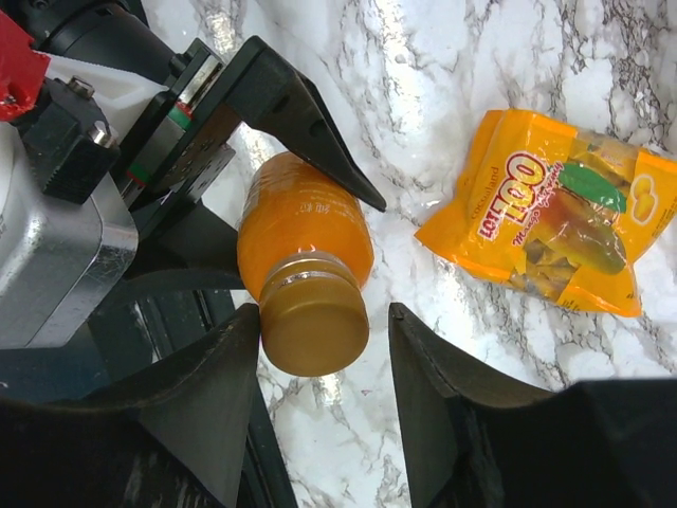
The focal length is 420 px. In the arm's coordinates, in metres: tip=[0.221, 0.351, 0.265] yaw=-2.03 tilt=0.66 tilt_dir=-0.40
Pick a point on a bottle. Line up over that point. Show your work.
Bottle: pixel (304, 242)
Going straight down, the gripper lands at: (324, 311)
Error right in the picture ≈ -0.009 m
Error up in the picture ≈ 0.021 m
Picture right, in the arm's axes = (cos(yaw), sin(yaw)) = (cos(-2.03), sin(-2.03)) = (-0.443, -0.896)
Picture up, in the arm's axes = (-sin(yaw), cos(yaw)) = (0.896, -0.443)
Move = error right · picture right + error up · picture up = -0.009 · (-0.443, -0.896) + 0.021 · (0.896, -0.443) = (0.023, -0.001) m
Target = tip + move = (0.221, 0.351) + (0.023, -0.001) = (0.244, 0.350) m
Distance to move = √(0.023² + (-0.001)²) = 0.023 m
Lined up before the move (within 0.02 m)? 0.023 ≥ 0.02, so no
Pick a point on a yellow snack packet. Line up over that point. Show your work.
Yellow snack packet: pixel (551, 217)
Going straight down, the gripper lands at: (324, 311)
Error right in the picture ≈ 0.155 m
Error up in the picture ≈ 0.012 m
Picture right, in the arm's axes = (cos(yaw), sin(yaw)) = (cos(-2.03), sin(-2.03)) = (-0.443, -0.896)
Picture up, in the arm's axes = (-sin(yaw), cos(yaw)) = (0.896, -0.443)
Move = error right · picture right + error up · picture up = 0.155 · (-0.443, -0.896) + 0.012 · (0.896, -0.443) = (-0.058, -0.144) m
Target = tip + move = (0.221, 0.351) + (-0.058, -0.144) = (0.163, 0.207) m
Distance to move = √((-0.058)² + (-0.144)²) = 0.155 m
Lined up before the move (within 0.02 m)? 0.155 ≥ 0.02, so no
